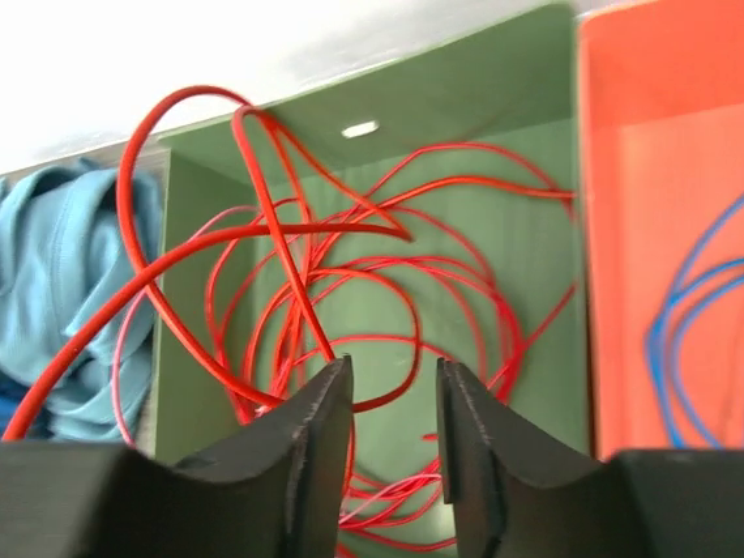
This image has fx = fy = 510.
<question>How far must the end effector move forward until its tips are level with the orange tray near (689,157) in inches? Leave out the unit.</question>
<answer>3.0</answer>
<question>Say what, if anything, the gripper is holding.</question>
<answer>The gripper's fingers are apart and nothing is clearly held, though a red cable passes close to the left finger.</answer>
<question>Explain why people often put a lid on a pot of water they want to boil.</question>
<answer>A lid traps heat and steam, so the water boils sooner.</answer>
<question>Should the hand be moved left or right to match up with the green tray near (531,196)?</question>
<answer>right</answer>
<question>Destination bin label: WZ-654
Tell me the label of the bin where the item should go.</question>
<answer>The destination bin label is WZ-654.</answer>
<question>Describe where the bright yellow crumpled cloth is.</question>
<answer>The crumpled cloth, at the left, is light blue, not yellow.</answer>
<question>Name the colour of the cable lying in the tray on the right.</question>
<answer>The cable in the tray on the right is blue.</answer>
<question>For this frame, decide whether the end effector is aligned with the orange tray near (689,157) to within 2 in.</question>
<answer>No</answer>
